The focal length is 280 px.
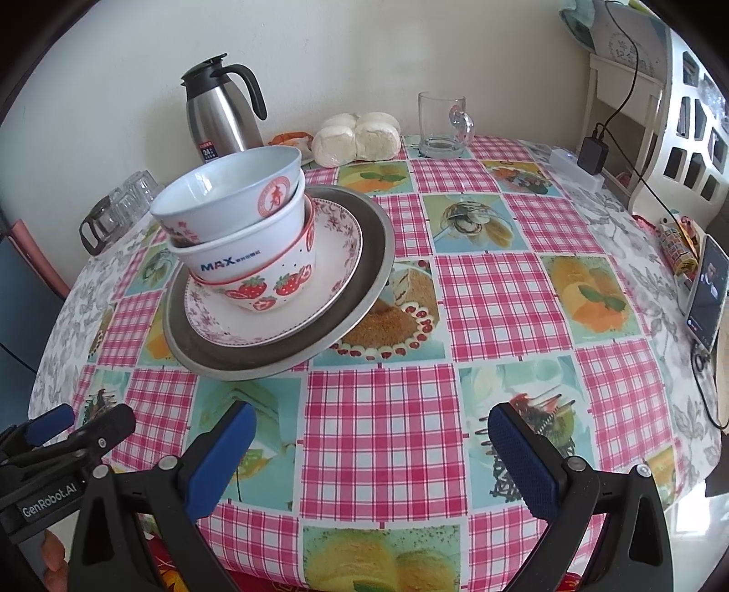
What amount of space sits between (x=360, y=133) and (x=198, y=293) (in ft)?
1.126

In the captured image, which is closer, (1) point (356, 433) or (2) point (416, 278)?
(1) point (356, 433)

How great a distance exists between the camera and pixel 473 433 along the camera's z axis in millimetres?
187

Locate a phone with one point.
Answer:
(706, 292)

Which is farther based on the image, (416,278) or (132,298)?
(132,298)

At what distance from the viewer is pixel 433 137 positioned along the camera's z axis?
1.286 feet

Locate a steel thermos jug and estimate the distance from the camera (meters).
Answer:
(219, 114), 0.331 meters

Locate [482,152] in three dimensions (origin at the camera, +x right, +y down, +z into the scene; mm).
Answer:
(210, -313, 421)

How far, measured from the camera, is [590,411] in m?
0.176

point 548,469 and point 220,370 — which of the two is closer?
point 548,469

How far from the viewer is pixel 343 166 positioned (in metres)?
0.424

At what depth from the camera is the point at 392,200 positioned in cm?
35.2

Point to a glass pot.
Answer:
(109, 218)

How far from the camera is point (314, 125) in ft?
1.645

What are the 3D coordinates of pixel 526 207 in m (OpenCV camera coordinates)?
(0.216, -0.157, 0.321)

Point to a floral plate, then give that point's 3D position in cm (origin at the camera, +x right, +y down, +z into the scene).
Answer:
[333, 246], at (-3.5, -7.2, 26.3)

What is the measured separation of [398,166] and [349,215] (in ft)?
0.739

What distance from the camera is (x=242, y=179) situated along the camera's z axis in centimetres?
19.1

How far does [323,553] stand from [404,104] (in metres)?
0.711

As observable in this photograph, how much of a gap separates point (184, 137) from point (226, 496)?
29.49 inches

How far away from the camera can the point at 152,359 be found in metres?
0.260

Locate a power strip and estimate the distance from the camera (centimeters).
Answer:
[579, 169], 34.3 centimeters

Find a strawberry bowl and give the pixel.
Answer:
(274, 287)
